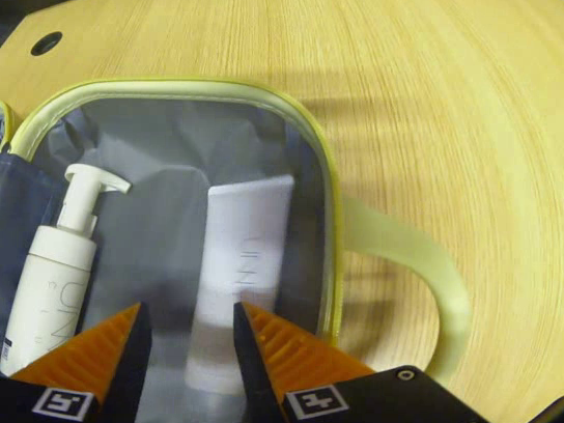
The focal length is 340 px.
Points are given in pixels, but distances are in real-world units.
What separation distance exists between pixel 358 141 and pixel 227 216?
4.71 inches

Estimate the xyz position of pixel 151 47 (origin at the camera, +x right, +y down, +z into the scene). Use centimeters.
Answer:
(-12.9, -19.6, 28.8)

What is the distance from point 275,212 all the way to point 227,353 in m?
0.096

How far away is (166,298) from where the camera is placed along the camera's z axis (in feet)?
0.651

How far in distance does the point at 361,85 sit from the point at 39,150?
265 mm

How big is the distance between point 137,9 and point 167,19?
0.206 ft

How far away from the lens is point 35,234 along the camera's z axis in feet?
0.564

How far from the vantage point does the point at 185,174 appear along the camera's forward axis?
0.736ft

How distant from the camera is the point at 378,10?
289 millimetres

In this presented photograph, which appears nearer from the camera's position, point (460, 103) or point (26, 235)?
point (26, 235)

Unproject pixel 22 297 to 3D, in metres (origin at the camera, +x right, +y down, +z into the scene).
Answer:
(-0.153, 0.069, 0.153)

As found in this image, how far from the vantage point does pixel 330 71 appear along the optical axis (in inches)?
10.42

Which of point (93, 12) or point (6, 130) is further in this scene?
point (93, 12)

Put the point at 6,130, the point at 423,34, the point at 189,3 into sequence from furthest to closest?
the point at 189,3 > the point at 423,34 > the point at 6,130

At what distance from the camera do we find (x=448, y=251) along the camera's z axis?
21.4cm

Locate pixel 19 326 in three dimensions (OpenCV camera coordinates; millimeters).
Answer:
(-151, 90, 146)

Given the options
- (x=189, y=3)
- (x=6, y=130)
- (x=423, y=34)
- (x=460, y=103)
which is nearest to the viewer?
(x=6, y=130)

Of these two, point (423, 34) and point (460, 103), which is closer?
point (460, 103)

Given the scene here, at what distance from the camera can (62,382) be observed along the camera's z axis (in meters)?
0.073

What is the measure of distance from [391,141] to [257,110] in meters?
0.118

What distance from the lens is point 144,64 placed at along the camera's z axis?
0.917 ft

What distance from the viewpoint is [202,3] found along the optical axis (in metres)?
0.307

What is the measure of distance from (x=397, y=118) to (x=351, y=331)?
179mm
